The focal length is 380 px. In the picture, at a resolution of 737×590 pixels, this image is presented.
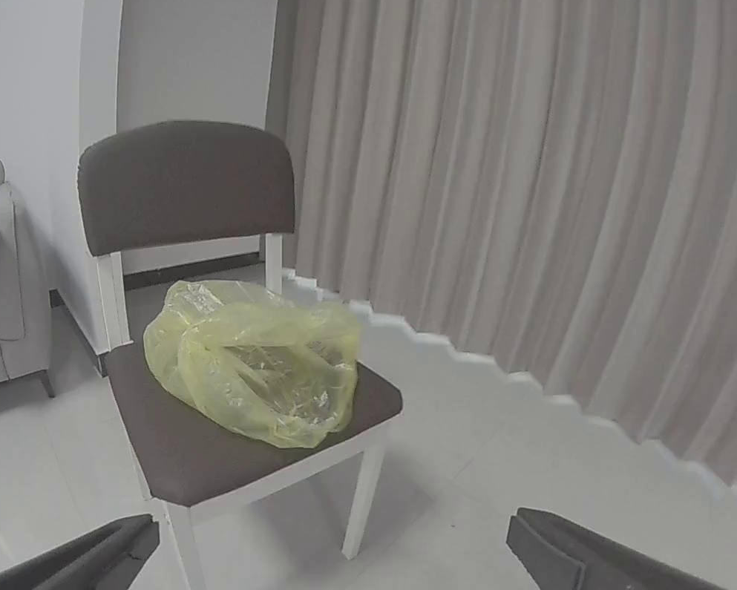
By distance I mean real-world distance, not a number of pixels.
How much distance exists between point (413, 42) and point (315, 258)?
120.7 centimetres

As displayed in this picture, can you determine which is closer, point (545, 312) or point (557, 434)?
point (557, 434)

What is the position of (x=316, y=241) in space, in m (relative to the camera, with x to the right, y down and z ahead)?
(-0.284, -0.297, 2.124)

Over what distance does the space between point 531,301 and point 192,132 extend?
1295 mm

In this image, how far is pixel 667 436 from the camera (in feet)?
3.978

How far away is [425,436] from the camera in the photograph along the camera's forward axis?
114.2cm

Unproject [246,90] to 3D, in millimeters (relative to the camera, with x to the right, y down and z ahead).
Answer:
(-666, -1180, 2002)

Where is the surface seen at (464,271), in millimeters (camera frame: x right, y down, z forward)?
(412, -100, 1652)

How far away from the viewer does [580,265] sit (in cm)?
133.7

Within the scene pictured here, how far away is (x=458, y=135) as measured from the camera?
1509mm

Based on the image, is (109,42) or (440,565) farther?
(109,42)

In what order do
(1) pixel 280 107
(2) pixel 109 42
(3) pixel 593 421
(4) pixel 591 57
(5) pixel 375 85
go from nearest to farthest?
(2) pixel 109 42
(4) pixel 591 57
(3) pixel 593 421
(5) pixel 375 85
(1) pixel 280 107

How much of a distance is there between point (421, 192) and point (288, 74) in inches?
42.84

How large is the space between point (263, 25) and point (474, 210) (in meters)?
1.620

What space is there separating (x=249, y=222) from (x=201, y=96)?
5.188ft

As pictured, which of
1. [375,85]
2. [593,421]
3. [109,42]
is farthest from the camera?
[375,85]

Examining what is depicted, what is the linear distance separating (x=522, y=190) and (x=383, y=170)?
2.140 feet

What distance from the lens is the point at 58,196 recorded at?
1089 millimetres

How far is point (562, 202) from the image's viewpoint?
4.304 ft

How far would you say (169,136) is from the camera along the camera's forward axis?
555mm

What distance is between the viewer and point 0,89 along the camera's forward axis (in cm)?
102.2

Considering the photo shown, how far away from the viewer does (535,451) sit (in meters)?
1.134

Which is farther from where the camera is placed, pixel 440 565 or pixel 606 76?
pixel 606 76
